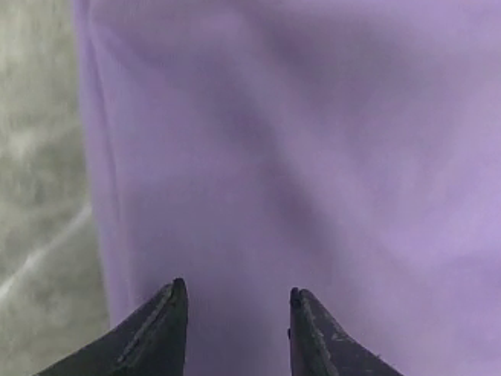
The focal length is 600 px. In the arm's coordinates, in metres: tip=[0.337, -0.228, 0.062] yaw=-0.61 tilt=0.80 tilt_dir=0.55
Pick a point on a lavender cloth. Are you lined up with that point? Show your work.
Lavender cloth: at (379, 101)
Going straight down, the gripper lands at: (203, 273)
Offset right in the image ≈ 0.054 m
Offset up in the image ≈ 0.050 m
Image right, in the arm's axes = (cos(yaw), sin(yaw)) = (cos(-0.61), sin(-0.61)) = (0.820, -0.573)
Image up, in the arm's axes = (-sin(yaw), cos(yaw)) = (0.573, 0.820)
Move = offset right * image right + offset up * image up = 0.054 * (0.820, -0.573) + 0.050 * (0.573, 0.820) = (0.073, 0.010) m
Target = tip + move = (0.337, -0.228) + (0.073, 0.010) = (0.410, -0.218) m
Length of the move = sqrt(0.073^2 + 0.010^2) = 0.074 m
Lined up (within 0.02 m)? 0.074 >= 0.02, so no
